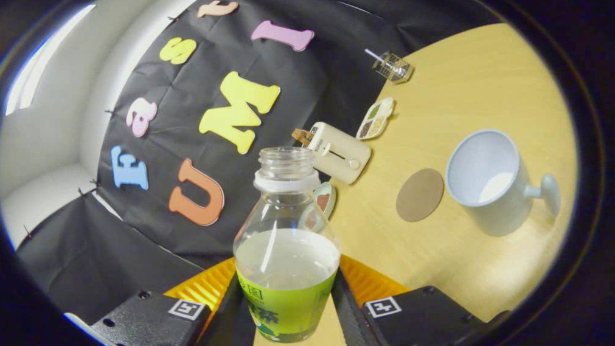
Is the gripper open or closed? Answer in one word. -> Closed
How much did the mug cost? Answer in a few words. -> Can't tell from the photo.
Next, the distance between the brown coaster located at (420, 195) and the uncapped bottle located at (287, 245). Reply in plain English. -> Roughly 0.269 m.
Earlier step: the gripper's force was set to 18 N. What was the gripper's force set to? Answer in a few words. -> 18 N
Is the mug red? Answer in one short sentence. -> No, the mug is light blue.
